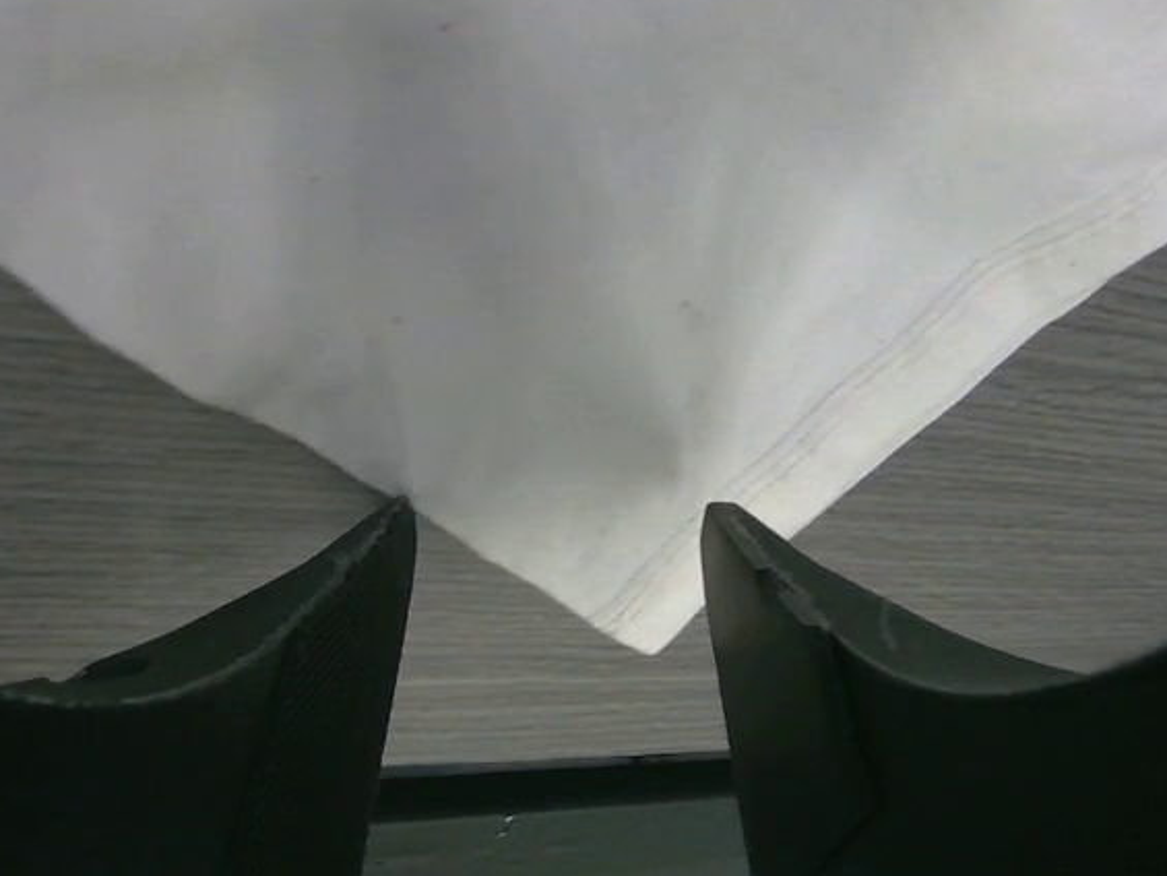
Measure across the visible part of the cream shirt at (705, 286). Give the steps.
Actual size ≈ 18.8 cm
Edge pixels: (29, 286), (1101, 286)
Size in pixels = 1101 − 29 = 1072 px
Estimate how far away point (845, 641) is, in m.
0.083
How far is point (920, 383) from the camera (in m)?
0.163
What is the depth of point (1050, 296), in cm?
16.0
